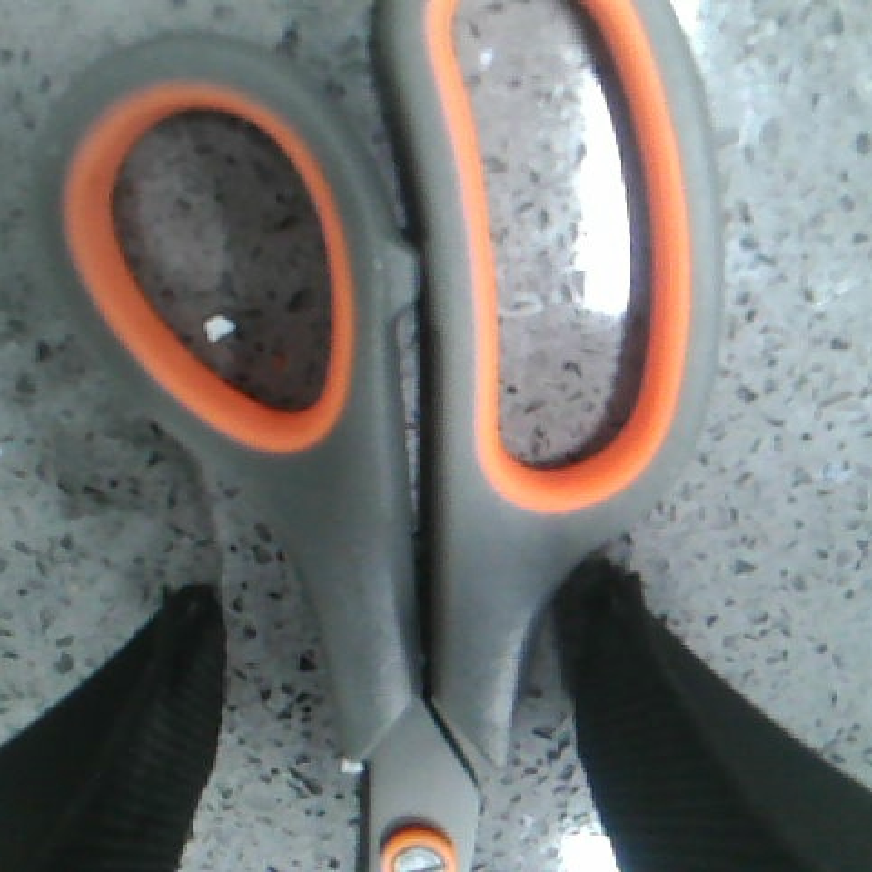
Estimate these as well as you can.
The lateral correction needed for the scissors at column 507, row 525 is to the right.
